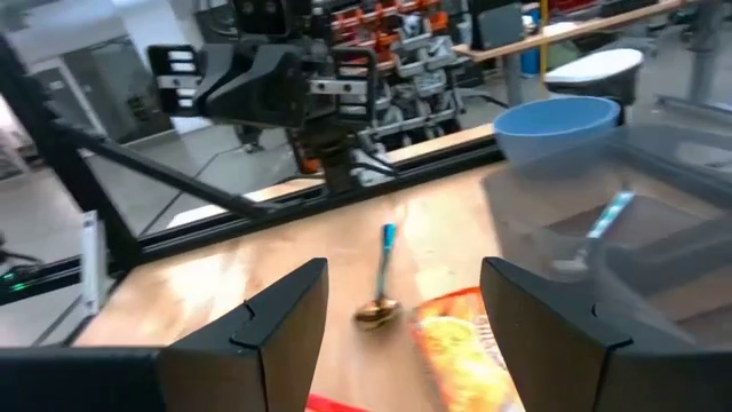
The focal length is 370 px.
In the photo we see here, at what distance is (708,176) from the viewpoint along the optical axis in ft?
1.057

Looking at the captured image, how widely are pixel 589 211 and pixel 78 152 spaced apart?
0.660 meters

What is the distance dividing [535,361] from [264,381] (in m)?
0.055

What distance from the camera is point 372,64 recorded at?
0.273 metres

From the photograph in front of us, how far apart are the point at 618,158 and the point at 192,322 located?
19.71 inches

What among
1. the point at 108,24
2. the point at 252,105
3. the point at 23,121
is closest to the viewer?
the point at 252,105

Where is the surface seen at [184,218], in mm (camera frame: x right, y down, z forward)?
(-348, 19, 697)

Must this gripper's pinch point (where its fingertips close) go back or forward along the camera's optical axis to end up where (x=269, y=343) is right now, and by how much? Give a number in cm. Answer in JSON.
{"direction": "back", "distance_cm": 4.8}

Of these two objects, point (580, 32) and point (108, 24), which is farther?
point (108, 24)

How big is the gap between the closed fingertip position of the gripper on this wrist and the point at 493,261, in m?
0.026

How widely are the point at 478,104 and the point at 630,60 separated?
175.2cm

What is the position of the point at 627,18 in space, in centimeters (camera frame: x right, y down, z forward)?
(135.8, -99.0, 190.9)

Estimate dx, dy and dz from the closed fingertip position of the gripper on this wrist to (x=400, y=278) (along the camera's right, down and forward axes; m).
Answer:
(0.024, 0.056, 0.281)

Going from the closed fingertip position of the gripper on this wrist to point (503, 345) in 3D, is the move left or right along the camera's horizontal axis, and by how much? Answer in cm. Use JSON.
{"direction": "right", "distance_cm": 2.3}

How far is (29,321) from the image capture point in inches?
21.67

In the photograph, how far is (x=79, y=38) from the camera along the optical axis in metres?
4.338

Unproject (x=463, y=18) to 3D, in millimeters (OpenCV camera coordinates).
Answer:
(560, -1106, 2144)

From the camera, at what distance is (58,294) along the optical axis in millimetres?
597

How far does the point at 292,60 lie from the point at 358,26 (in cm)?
194.7

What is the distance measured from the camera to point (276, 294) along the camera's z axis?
0.078 metres

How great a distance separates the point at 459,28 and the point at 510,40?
0.345m

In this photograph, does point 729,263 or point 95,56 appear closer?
point 729,263

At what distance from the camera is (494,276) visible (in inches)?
3.78

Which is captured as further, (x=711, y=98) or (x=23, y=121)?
(x=711, y=98)

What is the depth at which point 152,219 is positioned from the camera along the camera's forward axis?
10.412ft

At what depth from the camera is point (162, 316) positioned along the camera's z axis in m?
0.445

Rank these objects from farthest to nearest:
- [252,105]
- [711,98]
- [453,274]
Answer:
[711,98]
[453,274]
[252,105]
